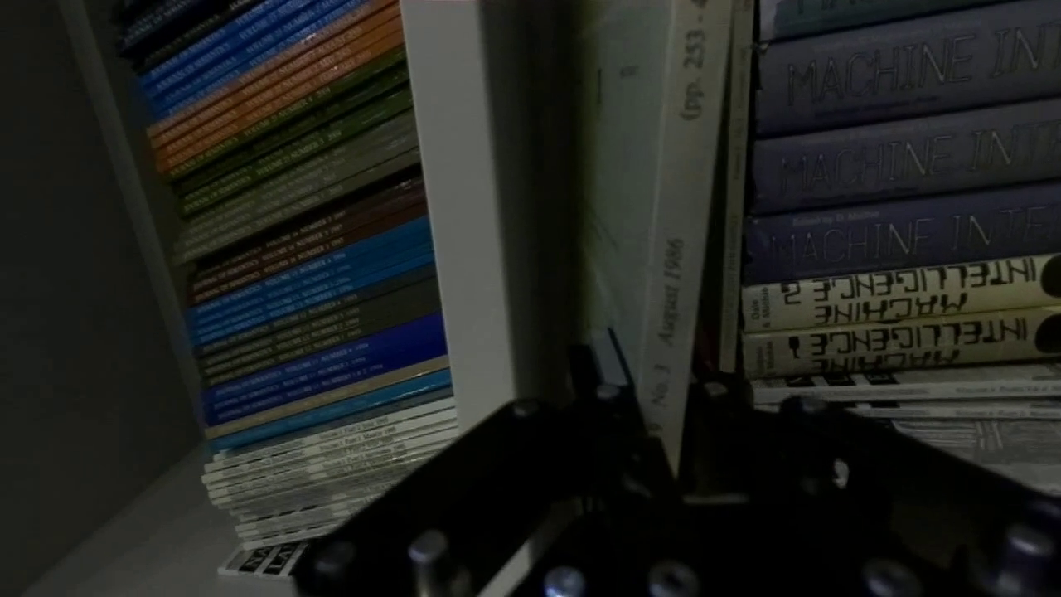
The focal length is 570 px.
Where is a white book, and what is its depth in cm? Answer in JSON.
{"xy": [978, 287], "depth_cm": 29.1}
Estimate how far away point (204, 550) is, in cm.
45.6
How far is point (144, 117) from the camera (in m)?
0.349
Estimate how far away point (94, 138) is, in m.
0.496
